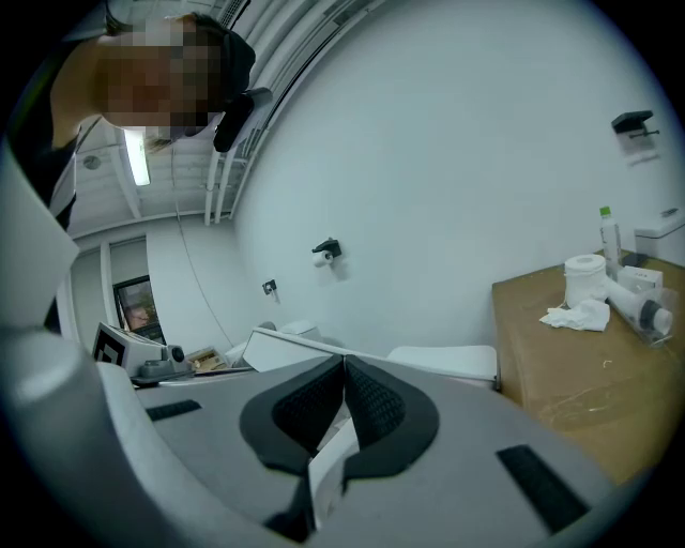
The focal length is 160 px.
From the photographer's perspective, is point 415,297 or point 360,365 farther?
point 415,297

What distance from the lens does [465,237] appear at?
0.554 m

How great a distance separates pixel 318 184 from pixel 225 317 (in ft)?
8.186

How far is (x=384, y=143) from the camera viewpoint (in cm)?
66.0

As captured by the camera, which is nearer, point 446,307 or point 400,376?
point 400,376

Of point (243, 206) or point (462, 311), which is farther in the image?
point (243, 206)

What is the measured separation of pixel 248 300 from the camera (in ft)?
8.304

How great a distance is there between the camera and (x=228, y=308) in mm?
2286

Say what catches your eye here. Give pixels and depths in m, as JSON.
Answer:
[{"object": "lid", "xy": [444, 363], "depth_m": 0.439}]

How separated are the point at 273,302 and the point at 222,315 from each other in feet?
3.708

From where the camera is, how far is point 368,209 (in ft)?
2.691

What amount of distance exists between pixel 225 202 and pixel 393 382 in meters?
3.264

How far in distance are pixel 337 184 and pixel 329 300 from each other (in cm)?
80.7

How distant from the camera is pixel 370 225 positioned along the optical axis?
2.740 feet

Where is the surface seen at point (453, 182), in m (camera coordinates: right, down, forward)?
(0.448, -0.380, 0.528)

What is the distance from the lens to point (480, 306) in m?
0.560

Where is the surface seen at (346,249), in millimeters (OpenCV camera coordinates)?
(18, -158, 986)

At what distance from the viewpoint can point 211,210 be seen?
2.077 meters
